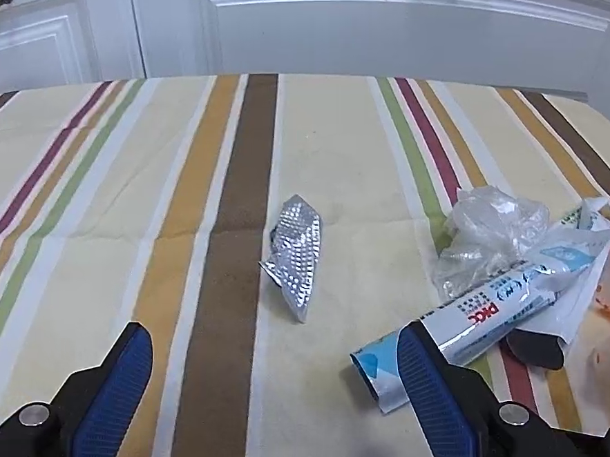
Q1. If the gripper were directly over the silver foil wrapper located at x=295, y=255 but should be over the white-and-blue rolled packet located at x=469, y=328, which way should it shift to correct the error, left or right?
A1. Right.

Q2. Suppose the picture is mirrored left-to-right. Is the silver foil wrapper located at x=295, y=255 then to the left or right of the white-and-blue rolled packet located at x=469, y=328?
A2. Right.

